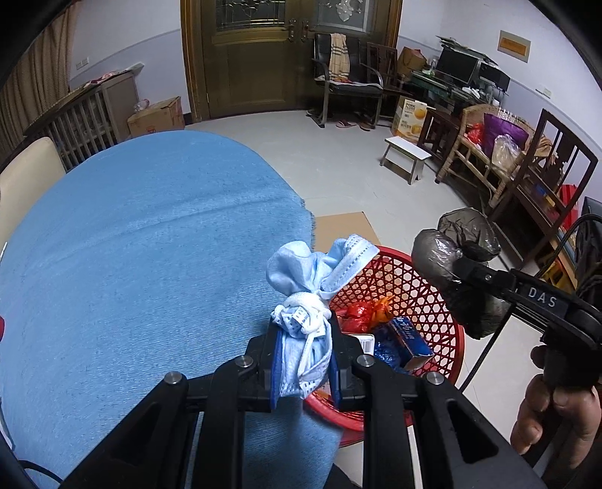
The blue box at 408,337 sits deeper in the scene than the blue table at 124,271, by 3.0 inches.
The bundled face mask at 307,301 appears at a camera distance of 4.1 inches.
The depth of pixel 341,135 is 70.6 inches.
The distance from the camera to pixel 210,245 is 9.5 inches.
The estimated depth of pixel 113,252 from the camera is 9.1 inches.
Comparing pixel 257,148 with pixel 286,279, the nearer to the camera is pixel 286,279.
